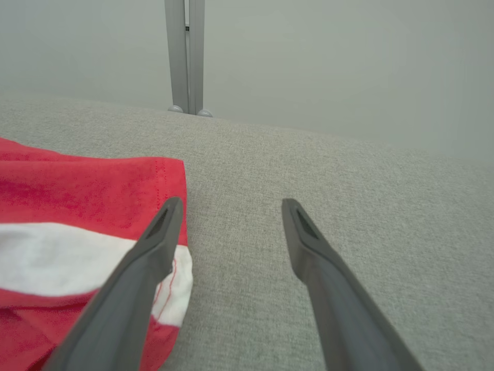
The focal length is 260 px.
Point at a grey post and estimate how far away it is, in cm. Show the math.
Pixel: (181, 57)
Endpoints: (169, 59), (203, 57)
Size in the image = √((203 - 169)² + (59 - 57)²) = 34 px
Physical size ≈ 7.7 cm
Depth = focal length · physical size / size in the image = 260 · 7.7 / 34 = 58.9 cm
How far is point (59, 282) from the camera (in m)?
0.103
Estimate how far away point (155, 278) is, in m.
0.078
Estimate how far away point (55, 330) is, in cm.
9.7
